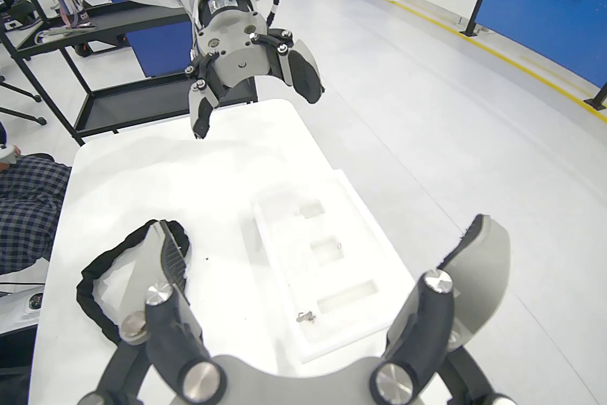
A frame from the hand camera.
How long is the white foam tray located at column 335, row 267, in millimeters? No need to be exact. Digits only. 292
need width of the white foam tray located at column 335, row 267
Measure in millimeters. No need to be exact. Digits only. 200
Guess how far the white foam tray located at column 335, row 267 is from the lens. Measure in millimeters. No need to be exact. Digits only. 420
